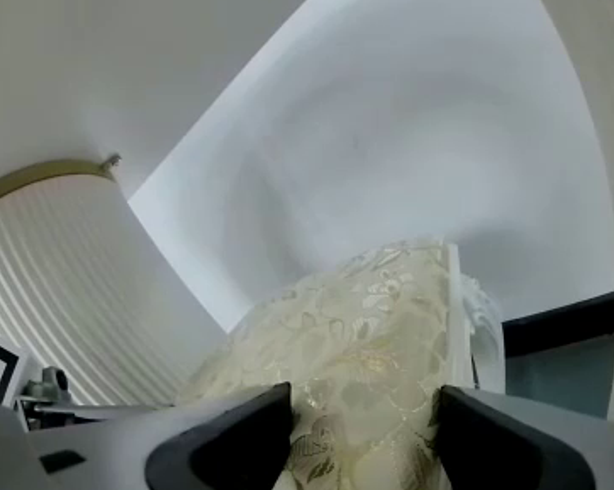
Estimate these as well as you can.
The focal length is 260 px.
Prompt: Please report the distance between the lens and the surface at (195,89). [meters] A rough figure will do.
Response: Roughly 0.37m.

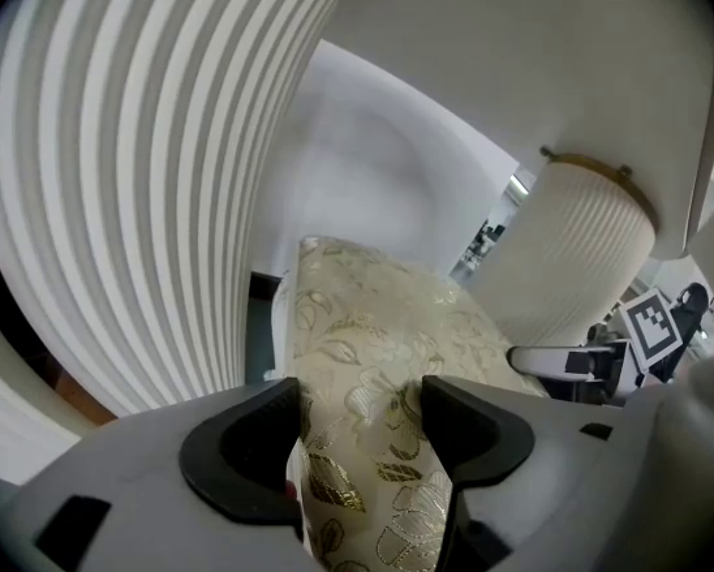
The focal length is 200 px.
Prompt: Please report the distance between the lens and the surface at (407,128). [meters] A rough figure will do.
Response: Roughly 0.42m.

